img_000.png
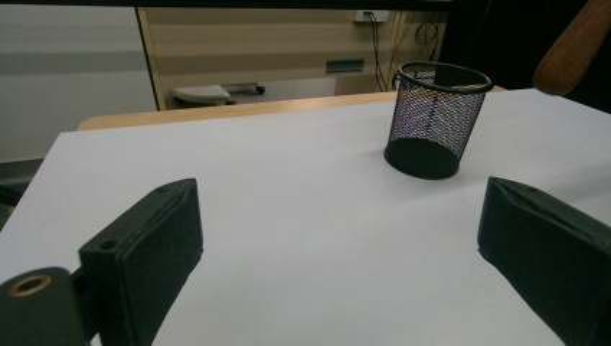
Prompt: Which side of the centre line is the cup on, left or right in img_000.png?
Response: Right.

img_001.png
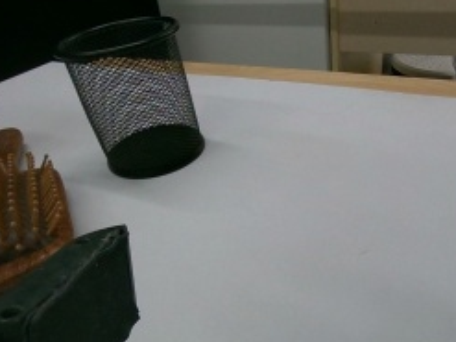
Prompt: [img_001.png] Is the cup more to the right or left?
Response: Left.

